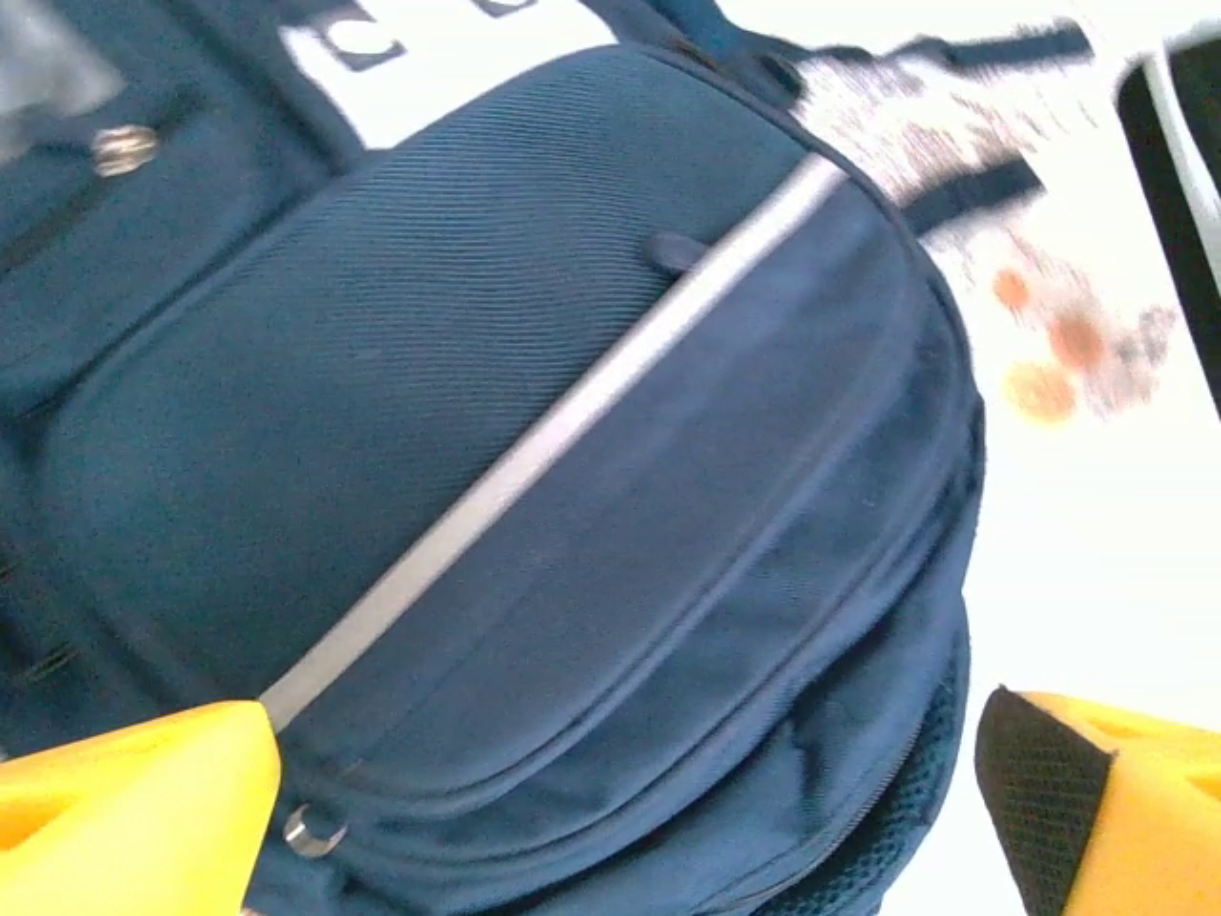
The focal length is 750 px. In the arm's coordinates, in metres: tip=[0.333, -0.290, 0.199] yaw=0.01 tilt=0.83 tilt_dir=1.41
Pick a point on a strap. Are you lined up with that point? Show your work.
Strap: pixel (973, 191)
Where the gripper would land if it went straight down: (567, 736)
Offset right in the picture ≈ 0.209 m
Offset up in the picture ≈ 0.252 m
Picture right, in the arm's axes = (cos(yaw), sin(yaw)) = (cos(0.01), sin(0.01)) = (1.000, 0.010)
Picture up, in the arm's axes = (-sin(yaw), cos(yaw)) = (-0.010, 1.000)
Move = offset right × picture right + offset up × picture up = 0.209 × (1.000, 0.010) + 0.252 × (-0.010, 1.000) = (0.206, 0.254) m
New position = tip + move = (0.333, -0.290) + (0.206, 0.254) = (0.539, -0.036) m
Length of the move = √(0.206² + 0.254²) = 0.327 m
Lined up (within 0.02 m)? 0.327 ≥ 0.02, so no
